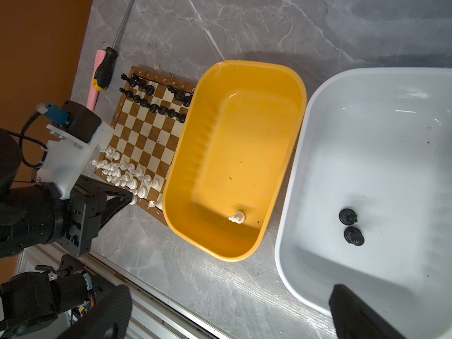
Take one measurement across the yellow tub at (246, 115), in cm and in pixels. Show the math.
True size ≈ 24.4 cm
Opposite edges: (202, 250), (262, 63)
Size in pixels = √((262 − 202)² + (250 − 63)²) = 196 px
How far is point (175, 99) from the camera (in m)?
0.383
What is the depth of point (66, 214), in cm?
22.0
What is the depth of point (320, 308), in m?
0.213
